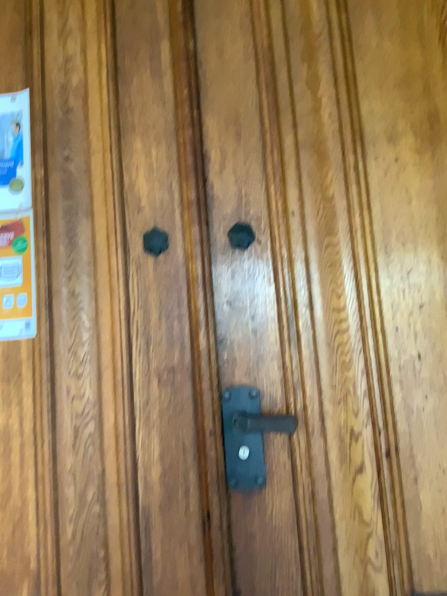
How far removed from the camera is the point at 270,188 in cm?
115

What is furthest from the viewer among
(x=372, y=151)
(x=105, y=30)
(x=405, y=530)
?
(x=105, y=30)

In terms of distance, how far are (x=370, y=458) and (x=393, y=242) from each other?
18.7 inches

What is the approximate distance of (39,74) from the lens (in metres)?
1.22

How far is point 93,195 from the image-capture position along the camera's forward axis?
119 cm

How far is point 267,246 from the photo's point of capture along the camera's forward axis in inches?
44.9

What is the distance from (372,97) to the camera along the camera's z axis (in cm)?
116

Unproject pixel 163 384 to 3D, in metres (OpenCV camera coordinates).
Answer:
(-0.14, 0.21, 1.13)

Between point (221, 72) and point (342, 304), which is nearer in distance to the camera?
point (342, 304)

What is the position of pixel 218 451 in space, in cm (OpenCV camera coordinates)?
(-1, 35, 108)

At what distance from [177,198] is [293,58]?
1.44 feet

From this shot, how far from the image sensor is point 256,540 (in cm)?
107

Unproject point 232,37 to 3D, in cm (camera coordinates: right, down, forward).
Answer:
(3, -62, 121)

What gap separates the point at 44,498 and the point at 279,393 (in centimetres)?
57

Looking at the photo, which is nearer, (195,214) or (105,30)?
(195,214)

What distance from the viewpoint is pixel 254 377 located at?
111cm

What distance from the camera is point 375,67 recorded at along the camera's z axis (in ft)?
3.83

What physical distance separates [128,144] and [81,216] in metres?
0.21

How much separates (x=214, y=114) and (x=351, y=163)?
1.15ft

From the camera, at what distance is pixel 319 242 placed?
3.73 feet

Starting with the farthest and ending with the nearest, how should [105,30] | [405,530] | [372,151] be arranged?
1. [105,30]
2. [372,151]
3. [405,530]

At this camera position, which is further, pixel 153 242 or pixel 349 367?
pixel 153 242

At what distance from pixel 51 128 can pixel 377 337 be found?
916mm
